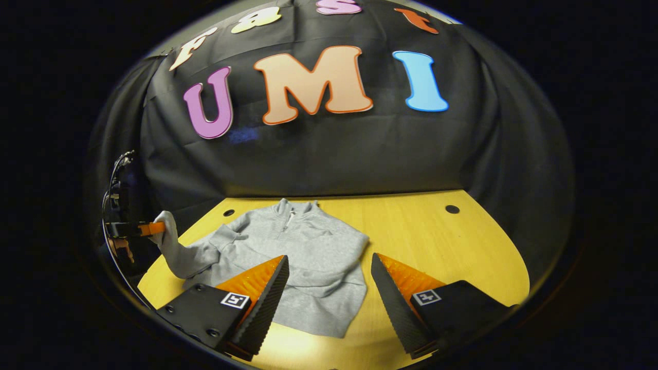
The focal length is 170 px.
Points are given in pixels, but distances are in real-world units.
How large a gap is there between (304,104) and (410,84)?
392 mm

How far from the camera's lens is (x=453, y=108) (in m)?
0.418

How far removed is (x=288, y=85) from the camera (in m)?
0.445

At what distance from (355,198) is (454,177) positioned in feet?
1.398

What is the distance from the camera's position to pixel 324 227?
1.463ft

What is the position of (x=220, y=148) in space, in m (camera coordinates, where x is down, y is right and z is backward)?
(-0.191, -0.453, -0.556)

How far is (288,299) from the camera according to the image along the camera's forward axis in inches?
9.72

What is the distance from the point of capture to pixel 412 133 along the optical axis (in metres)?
0.493

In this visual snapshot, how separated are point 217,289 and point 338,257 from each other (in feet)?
0.938

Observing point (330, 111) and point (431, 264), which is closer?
point (431, 264)

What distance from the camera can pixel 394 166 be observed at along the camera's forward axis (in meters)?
0.556

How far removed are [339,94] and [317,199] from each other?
0.453 meters

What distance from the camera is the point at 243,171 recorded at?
2.047 feet

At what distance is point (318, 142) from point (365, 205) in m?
0.302

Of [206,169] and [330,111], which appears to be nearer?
[330,111]

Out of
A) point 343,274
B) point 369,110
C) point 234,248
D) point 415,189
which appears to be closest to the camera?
point 343,274

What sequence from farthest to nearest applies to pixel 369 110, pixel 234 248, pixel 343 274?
pixel 369 110, pixel 234 248, pixel 343 274

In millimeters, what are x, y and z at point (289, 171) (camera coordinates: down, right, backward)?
(-76, -153, -618)

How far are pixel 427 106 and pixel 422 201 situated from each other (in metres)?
0.399

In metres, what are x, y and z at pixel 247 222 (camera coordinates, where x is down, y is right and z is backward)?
(0.136, -0.293, -0.528)

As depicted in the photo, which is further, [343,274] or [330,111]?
[330,111]

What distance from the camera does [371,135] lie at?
52.0cm

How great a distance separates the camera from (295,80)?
0.435 metres
